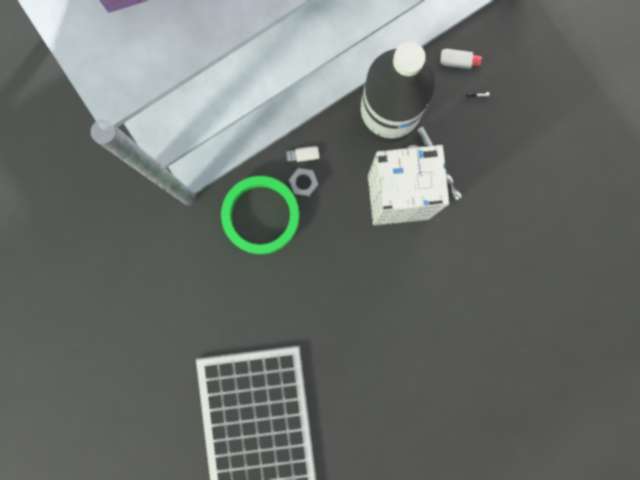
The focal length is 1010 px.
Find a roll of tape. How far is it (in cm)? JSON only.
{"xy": [242, 189], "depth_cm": 126.4}
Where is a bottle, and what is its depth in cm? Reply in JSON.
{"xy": [396, 93], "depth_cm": 106.9}
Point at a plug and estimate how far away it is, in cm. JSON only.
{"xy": [459, 59], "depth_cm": 128.7}
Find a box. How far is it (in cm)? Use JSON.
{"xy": [408, 184], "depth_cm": 107.7}
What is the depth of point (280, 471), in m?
1.250
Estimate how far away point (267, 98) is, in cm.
103.2
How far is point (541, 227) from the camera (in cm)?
128.4
